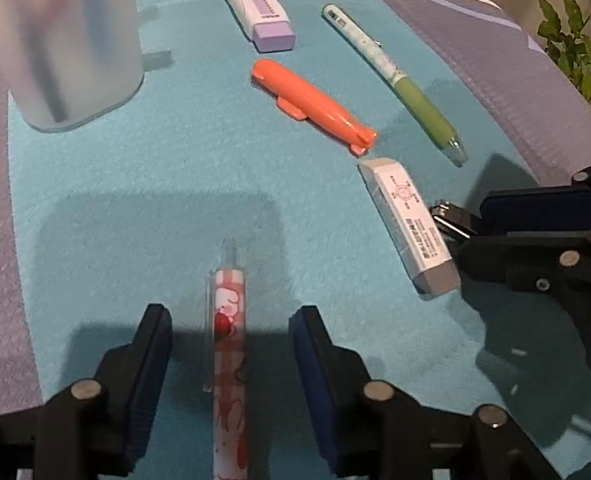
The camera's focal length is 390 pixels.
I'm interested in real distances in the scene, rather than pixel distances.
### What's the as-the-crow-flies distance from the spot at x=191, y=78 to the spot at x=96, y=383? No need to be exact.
about 0.15 m

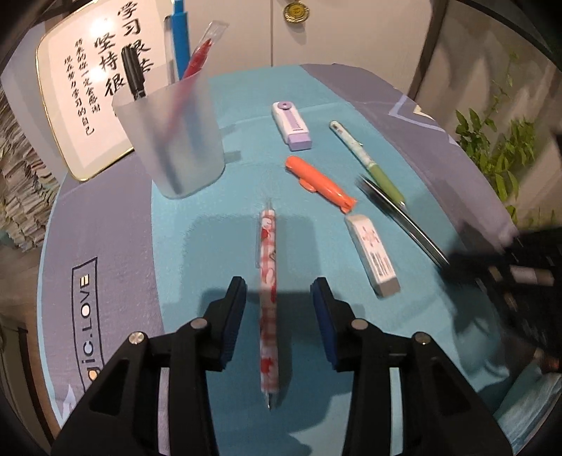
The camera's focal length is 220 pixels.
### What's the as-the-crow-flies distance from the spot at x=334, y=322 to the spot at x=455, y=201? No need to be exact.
about 0.20 m

